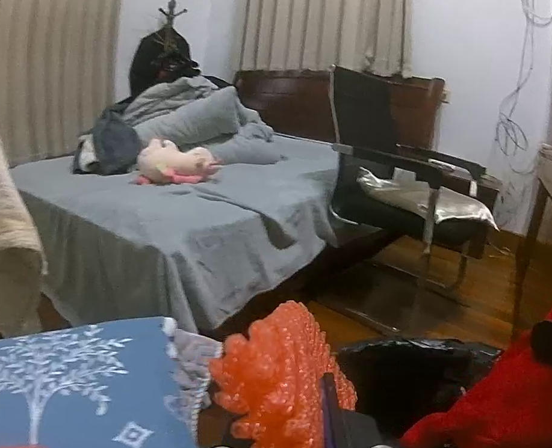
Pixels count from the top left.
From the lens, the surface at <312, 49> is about 260.8 centimetres away.
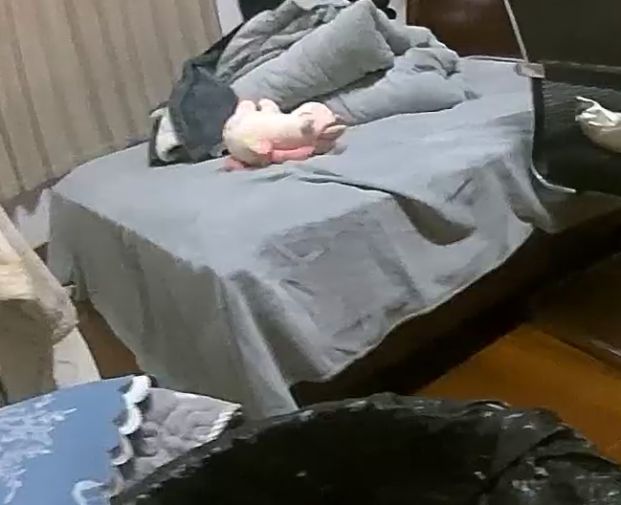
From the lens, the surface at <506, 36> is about 262.3 centimetres away.
